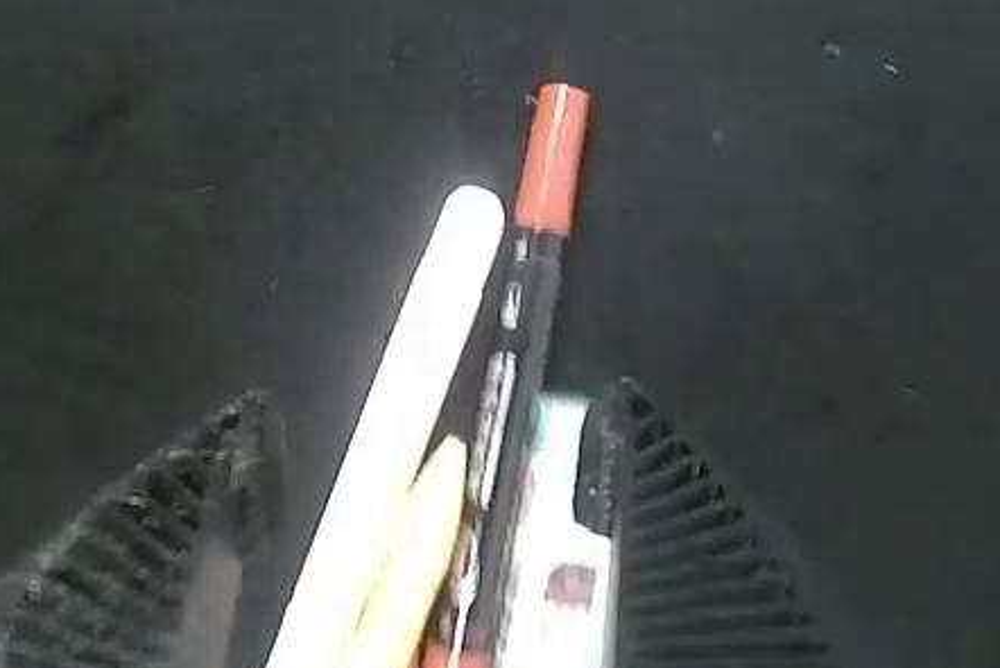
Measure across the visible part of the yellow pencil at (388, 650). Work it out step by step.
Real size ≈ 1.1 cm
Opposite edges: (352, 636), (413, 660)
Apparent size = √((413 − 352)² + (660 − 636)²) = 66 px
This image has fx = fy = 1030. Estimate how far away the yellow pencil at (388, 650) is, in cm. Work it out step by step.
Depth = focal length × real size / apparent size = 1030 × 1.1 / 66 = 17.2 cm
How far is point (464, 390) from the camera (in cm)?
18.6
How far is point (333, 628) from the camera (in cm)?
17.9
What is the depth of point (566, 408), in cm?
18.6
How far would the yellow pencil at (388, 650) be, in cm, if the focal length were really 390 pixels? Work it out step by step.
Depth = focal length × real size / apparent size = 390 × 1.1 / 66 = 6.5 cm
